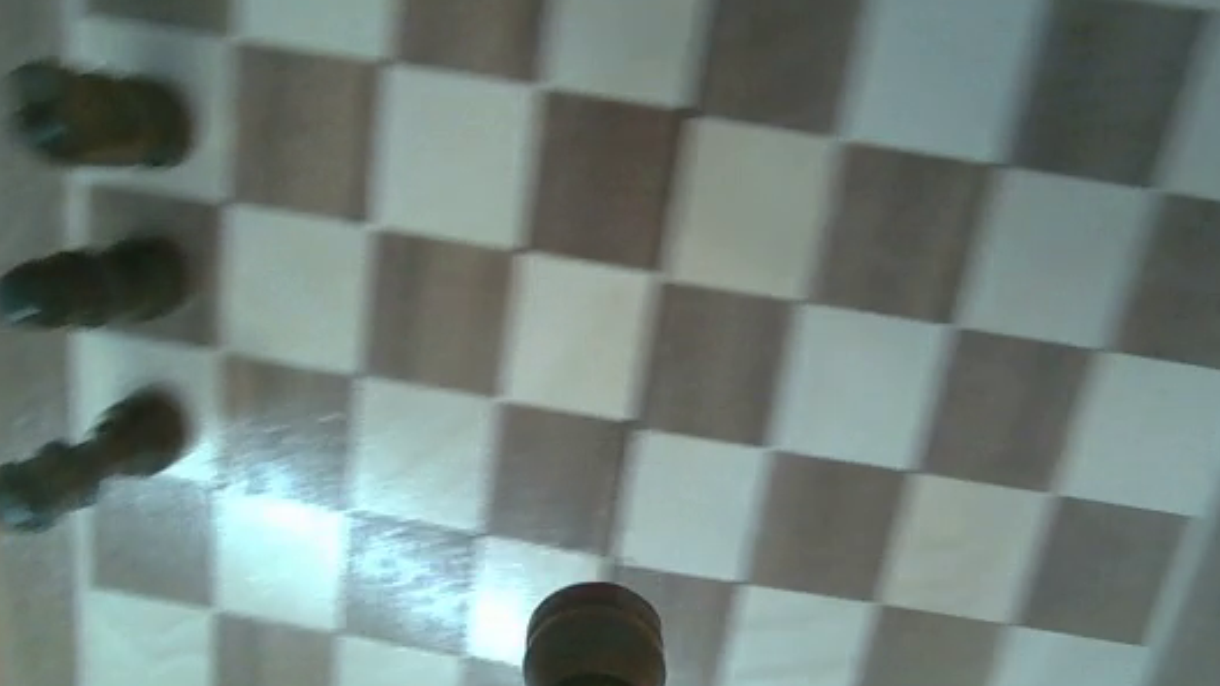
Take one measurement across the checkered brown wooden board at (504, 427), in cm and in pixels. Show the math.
True size ~ 24.1 cm
Edges: (72, 378), (1208, 508)
Size in the image = sqrt((1208 - 72)**2 + (508 - 378)**2) = 1143 px
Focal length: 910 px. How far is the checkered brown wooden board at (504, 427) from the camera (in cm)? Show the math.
Distance = focal length * true size / size in the image = 910 * 24.1 / 1143 = 19.2 cm
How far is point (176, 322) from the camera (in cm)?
18.8
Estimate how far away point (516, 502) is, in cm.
19.4
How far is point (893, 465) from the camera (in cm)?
18.6
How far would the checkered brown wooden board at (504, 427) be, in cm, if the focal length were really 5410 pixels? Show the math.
Distance = focal length * true size / size in the image = 5410 * 24.1 / 1143 = 114.1 cm
